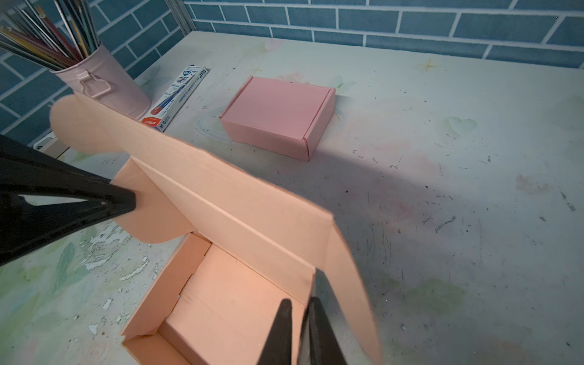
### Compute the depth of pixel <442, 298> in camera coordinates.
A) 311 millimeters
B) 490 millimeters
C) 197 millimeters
C

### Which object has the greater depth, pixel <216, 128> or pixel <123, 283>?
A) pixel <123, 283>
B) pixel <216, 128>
B

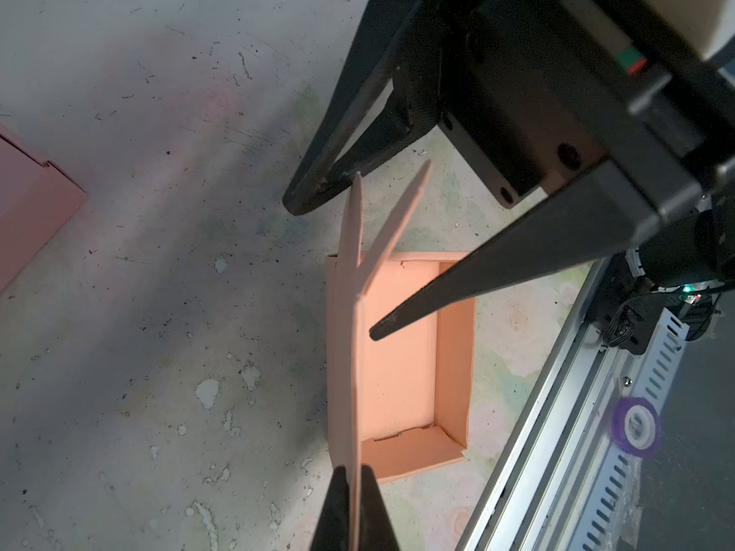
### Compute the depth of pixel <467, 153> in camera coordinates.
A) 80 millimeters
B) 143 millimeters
B

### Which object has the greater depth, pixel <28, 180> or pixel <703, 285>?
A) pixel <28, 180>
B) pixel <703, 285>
B

